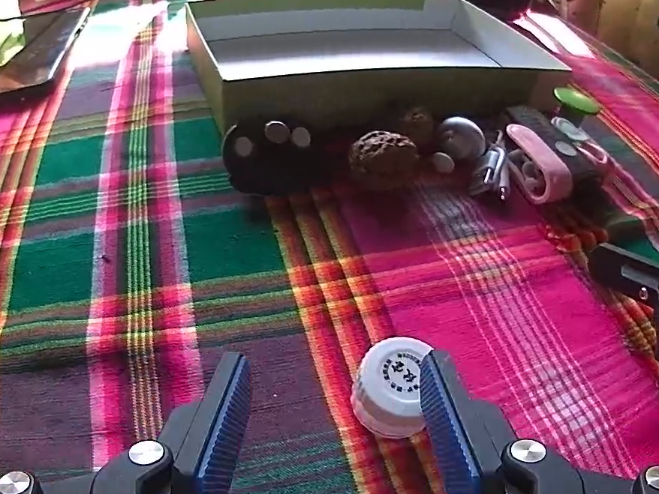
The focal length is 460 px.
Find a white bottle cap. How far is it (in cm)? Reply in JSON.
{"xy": [387, 408], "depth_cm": 12.1}
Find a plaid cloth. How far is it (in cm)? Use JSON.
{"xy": [37, 279], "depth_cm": 15.8}
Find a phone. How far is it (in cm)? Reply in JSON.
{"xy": [20, 69], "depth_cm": 28.0}
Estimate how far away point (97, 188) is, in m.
0.197
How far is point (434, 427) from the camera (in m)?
0.100
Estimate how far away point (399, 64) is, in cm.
32.0
